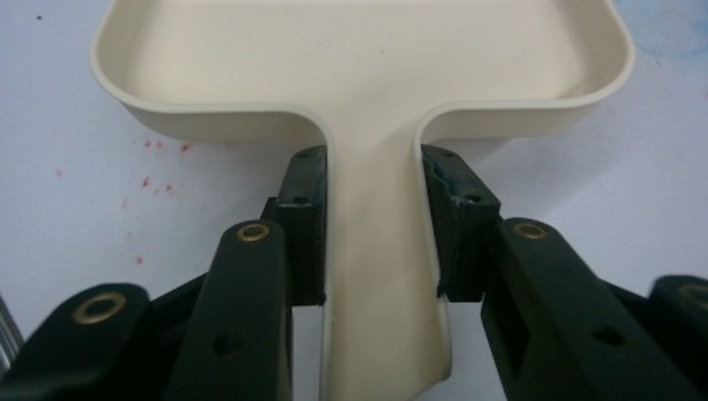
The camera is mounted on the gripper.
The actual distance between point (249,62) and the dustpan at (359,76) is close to 4.5 cm.
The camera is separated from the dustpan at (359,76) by 13.9 cm.
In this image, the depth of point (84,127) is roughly 16.2 cm.
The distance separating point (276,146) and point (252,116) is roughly 5.1 cm.
